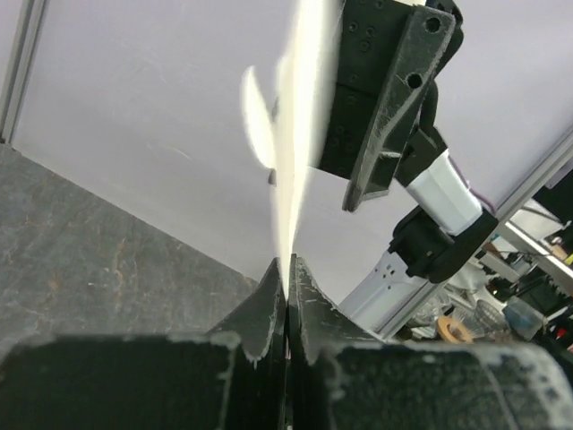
farther from lens, the spot at pixel [24, 23] or the spot at pixel [363, 60] = spot at pixel [24, 23]
nearer item, the spot at pixel [375, 226] vs the spot at pixel [381, 65] = spot at pixel [381, 65]
the spot at pixel [365, 221] camera range (millimeters) = 885
estimated 3D distance, the spot at pixel [24, 23] to the spot at pixel [558, 150] (millimeters) = 1076
the spot at pixel [61, 219] observed depth (millimeters) = 752
the spot at pixel [558, 150] z distance from camera (millimeters) = 750
Distance (the spot at pixel [365, 221], the spot at pixel [381, 65]) (millimeters) = 686
